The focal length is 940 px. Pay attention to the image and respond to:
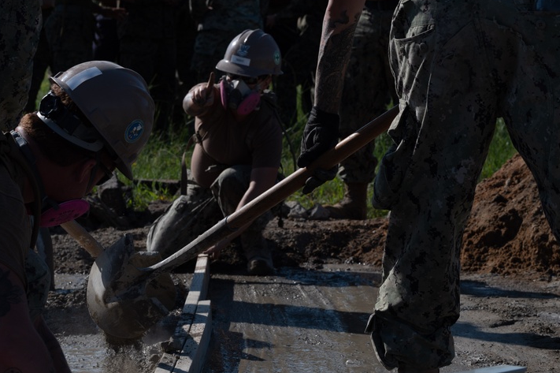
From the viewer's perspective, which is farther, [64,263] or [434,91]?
[64,263]

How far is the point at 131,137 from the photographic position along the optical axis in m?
2.77

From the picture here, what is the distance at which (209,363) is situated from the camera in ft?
13.8

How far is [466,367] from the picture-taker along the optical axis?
13.7 feet

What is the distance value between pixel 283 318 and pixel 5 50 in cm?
210

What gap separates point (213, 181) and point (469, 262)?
191cm

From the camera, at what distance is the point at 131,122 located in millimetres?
2761

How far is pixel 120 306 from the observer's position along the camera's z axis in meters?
4.04

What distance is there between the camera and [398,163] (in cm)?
314

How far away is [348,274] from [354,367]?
2219 mm

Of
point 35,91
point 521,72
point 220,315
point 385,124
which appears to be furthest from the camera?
point 35,91

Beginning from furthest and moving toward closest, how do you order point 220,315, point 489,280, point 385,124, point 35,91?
point 35,91
point 489,280
point 220,315
point 385,124

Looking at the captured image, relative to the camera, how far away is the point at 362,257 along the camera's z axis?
6.83 meters

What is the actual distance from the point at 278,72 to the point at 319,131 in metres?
2.75

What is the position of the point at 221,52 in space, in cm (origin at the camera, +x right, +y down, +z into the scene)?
(-58, -133, 938)

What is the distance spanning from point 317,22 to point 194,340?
694 centimetres

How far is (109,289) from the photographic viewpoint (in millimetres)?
4060

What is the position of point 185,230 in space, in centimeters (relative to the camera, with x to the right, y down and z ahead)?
(-62, 29, 619)

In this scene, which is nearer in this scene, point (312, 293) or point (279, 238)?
point (312, 293)

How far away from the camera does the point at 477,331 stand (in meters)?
4.86

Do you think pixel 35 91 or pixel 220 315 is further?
pixel 35 91

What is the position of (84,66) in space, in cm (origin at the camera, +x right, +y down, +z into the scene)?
(-58, -36, 281)

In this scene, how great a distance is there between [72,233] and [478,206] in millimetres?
3804
